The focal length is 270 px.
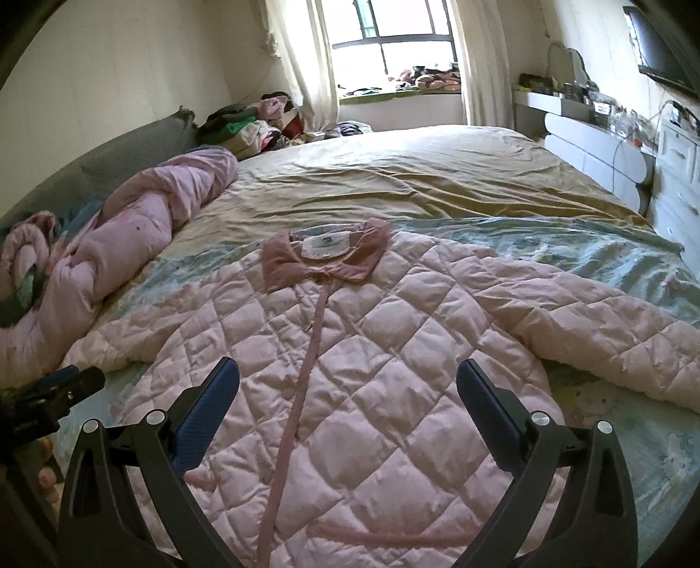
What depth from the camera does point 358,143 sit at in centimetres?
124.8

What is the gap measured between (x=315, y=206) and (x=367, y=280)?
384 mm

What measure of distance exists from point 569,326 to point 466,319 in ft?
0.414

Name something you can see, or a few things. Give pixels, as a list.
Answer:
- rolled pink quilt (110, 245)

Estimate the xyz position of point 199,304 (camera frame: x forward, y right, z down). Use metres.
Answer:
(0.438, -0.274, 0.033)

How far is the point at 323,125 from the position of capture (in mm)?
2211

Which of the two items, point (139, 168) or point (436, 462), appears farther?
point (139, 168)

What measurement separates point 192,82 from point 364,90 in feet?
5.723

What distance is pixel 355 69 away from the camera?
2.367 metres

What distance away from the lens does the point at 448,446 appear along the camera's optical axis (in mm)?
193

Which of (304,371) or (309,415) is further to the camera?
(304,371)

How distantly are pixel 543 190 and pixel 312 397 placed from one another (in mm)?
726

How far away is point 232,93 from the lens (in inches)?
85.19

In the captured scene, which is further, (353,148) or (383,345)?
(353,148)

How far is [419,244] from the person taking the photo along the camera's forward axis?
0.427 meters

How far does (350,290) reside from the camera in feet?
1.284

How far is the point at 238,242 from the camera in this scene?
64.4 centimetres

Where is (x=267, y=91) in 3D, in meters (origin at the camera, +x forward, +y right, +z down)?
(2.122, -0.840, -2.003)
